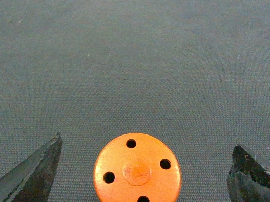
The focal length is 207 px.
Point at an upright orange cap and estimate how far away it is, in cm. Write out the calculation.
Location: (137, 173)
Edges: (94, 174), (181, 174)
Size in pixels = 181 - 94 = 87 px
True size: about 4.3 cm
Distance from the camera = focal length * true size / size in pixels = 207 * 4.3 / 87 = 10.2 cm
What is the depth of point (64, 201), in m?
0.170
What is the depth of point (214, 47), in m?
0.309
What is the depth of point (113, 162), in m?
0.107
